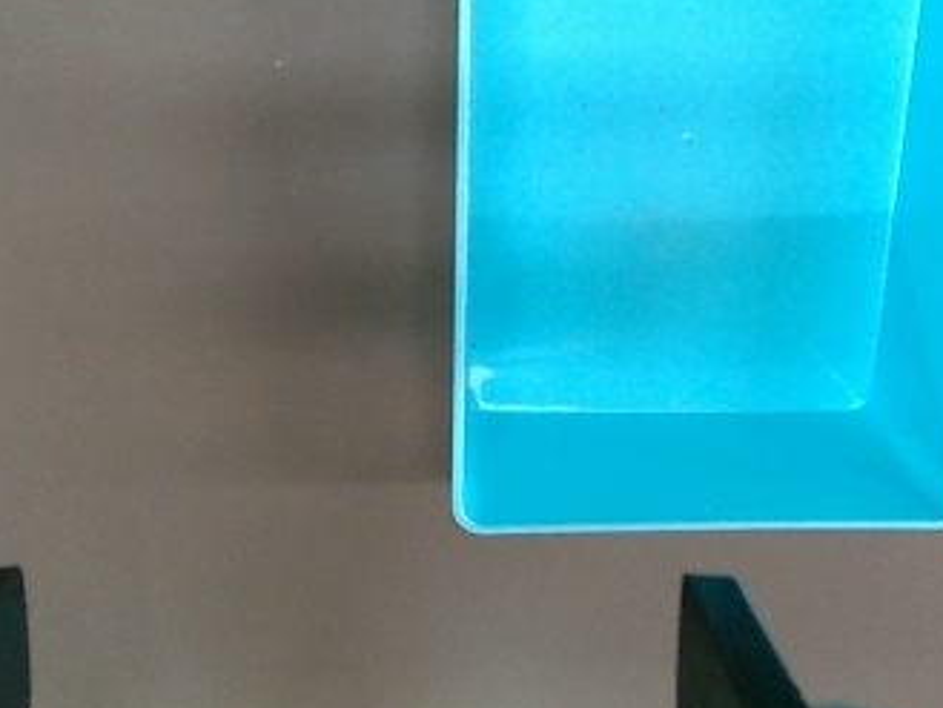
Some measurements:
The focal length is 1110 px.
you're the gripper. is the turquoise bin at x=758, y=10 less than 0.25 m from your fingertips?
Nope.
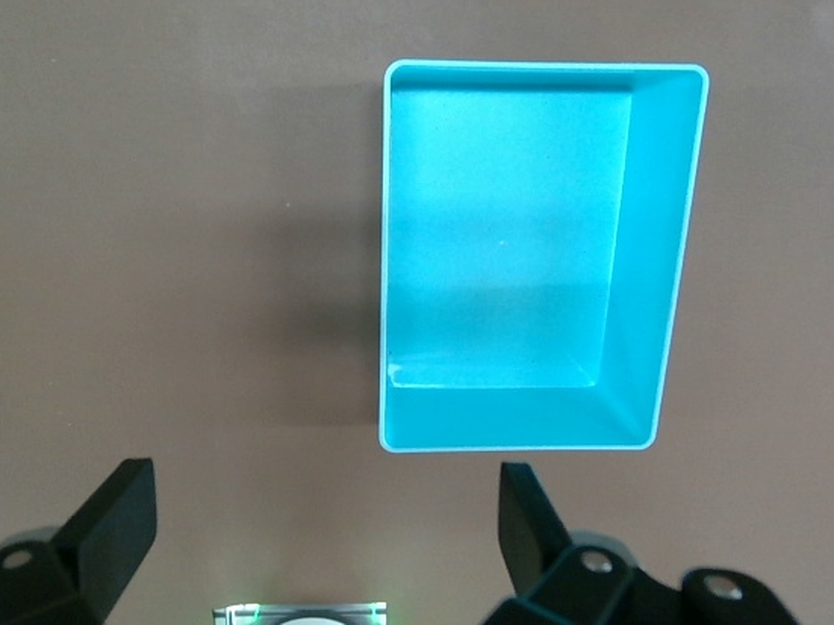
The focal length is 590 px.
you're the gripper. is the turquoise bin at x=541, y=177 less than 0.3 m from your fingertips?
Nope.
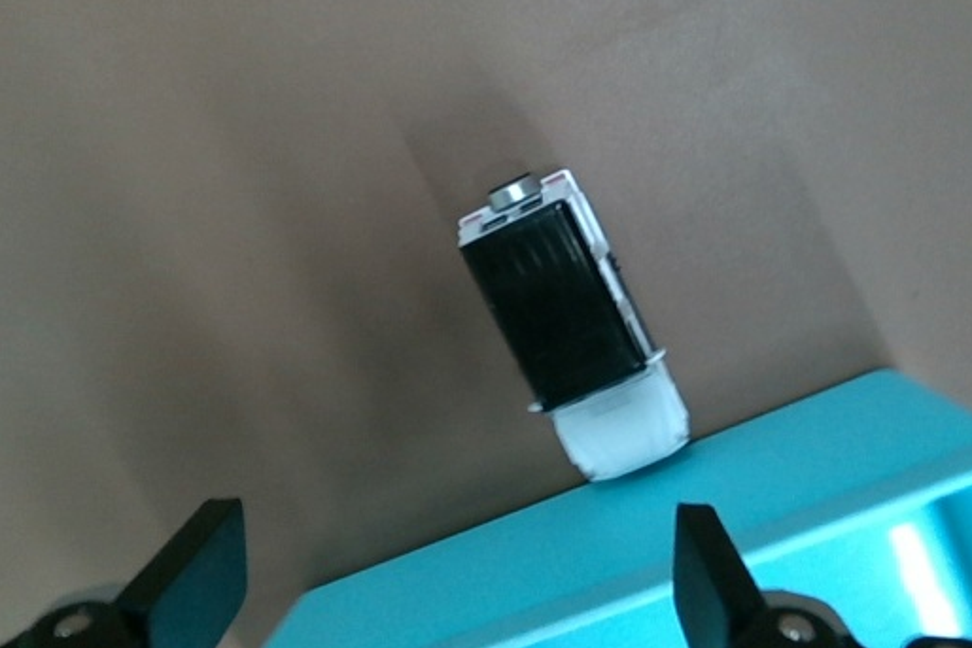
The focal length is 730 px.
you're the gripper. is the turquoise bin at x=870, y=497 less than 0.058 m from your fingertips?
Nope.
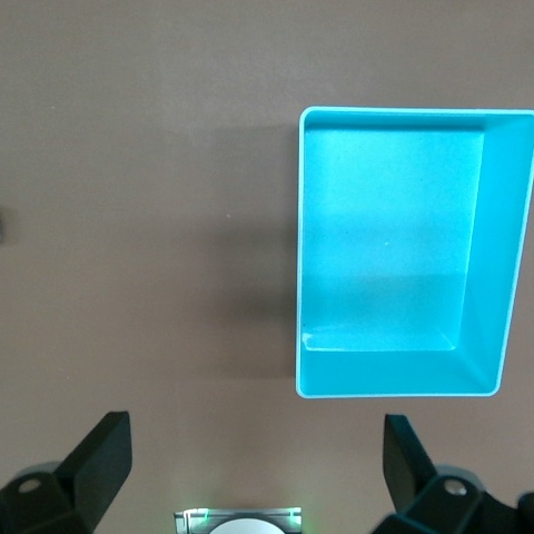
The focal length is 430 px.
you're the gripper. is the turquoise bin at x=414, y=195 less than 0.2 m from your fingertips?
Nope.
